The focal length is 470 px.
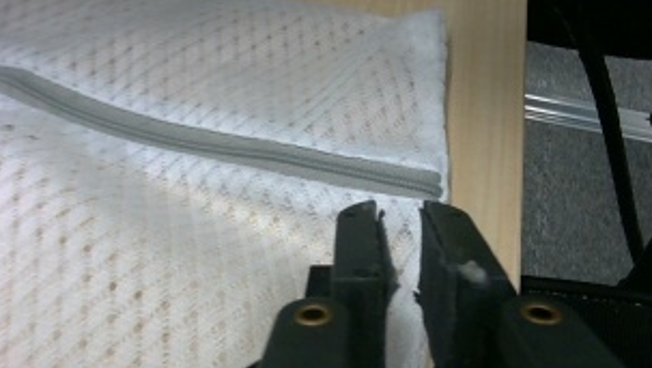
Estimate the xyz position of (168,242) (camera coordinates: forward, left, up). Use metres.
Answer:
(0.132, 0.043, -0.016)

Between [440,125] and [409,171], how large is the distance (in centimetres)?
2.6

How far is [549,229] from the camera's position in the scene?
1012 millimetres

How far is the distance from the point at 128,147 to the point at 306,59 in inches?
2.83

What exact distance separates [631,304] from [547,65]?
4.192ft

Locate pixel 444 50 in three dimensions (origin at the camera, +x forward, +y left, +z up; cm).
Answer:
(19.4, -5.0, 5.6)

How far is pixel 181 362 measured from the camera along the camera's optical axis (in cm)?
11.0

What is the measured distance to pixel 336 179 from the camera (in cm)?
14.6

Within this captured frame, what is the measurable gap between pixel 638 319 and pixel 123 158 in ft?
0.927

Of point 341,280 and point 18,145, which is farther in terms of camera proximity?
point 18,145

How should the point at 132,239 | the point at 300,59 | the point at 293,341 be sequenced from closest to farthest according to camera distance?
the point at 293,341, the point at 132,239, the point at 300,59

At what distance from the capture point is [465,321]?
0.236ft

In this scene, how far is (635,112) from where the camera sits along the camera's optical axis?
1.321 metres

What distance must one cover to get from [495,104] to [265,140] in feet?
0.301

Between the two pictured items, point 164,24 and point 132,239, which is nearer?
point 132,239

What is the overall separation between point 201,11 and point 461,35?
11.2 centimetres

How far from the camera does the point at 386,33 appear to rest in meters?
0.196

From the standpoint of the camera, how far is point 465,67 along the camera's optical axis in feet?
0.635

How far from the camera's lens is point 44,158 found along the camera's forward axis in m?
0.147

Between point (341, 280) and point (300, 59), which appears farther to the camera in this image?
point (300, 59)

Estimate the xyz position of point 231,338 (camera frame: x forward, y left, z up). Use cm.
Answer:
(11.6, 2.3, -3.8)

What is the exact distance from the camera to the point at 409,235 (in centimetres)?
12.6

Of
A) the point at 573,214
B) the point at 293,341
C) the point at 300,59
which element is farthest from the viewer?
the point at 573,214
